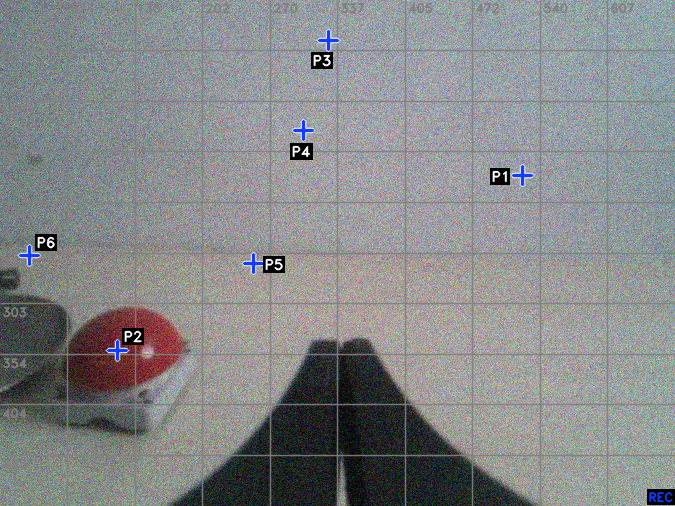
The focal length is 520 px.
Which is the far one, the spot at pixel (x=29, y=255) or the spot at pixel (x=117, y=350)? The spot at pixel (x=29, y=255)
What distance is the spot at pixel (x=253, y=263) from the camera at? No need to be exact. 26 inches
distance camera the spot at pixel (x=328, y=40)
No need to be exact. 23 inches
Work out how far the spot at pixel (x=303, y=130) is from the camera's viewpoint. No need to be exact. 25 inches
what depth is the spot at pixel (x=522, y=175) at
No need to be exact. 25 inches
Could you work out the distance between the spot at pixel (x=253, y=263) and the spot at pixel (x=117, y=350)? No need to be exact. 11 inches
